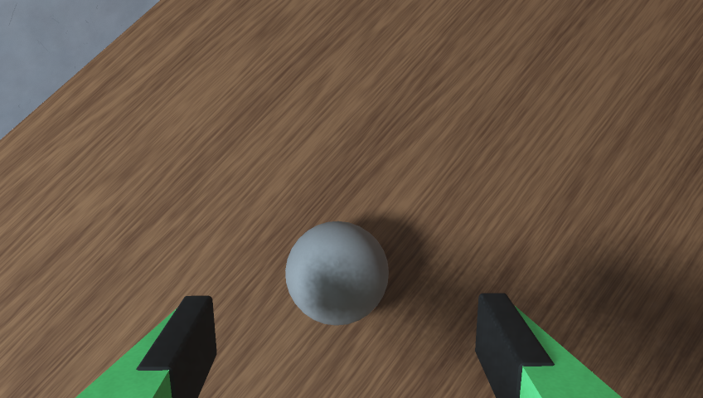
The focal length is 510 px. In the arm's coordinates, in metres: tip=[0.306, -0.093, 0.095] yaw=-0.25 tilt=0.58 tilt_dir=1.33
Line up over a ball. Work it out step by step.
Ball: at (336, 273)
Spot straight below the gripper: (346, 338)
Error right in the image ≈ -0.004 m
Error up in the image ≈ 0.021 m
Image right, in the arm's axes = (cos(yaw), sin(yaw)) = (cos(-0.25), sin(-0.25)) = (0.969, -0.247)
Image up, in the arm's axes = (-sin(yaw), cos(yaw)) = (0.247, 0.969)
Move = error right · image right + error up · image up = -0.004 · (0.969, -0.247) + 0.021 · (0.247, 0.969) = (0.001, 0.021) m
Target = tip + move = (0.306, -0.093) + (0.001, 0.021) = (0.307, -0.072) m
Distance to move = √(0.001² + 0.021²) = 0.021 m
Lined up before moving (within 0.02 m)? 0.021 ≥ 0.02, so no
